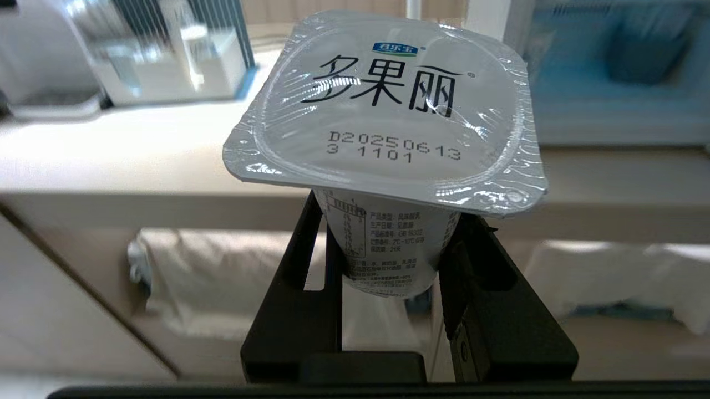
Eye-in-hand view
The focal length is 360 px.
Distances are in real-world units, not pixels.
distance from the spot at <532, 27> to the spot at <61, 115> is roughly 37 inches
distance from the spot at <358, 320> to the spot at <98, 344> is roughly 31 inches
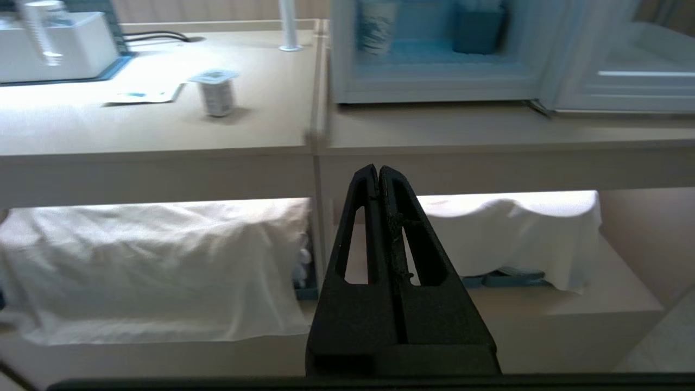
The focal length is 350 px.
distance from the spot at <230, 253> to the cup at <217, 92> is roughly 15 inches
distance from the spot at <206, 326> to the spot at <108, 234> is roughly 12 inches
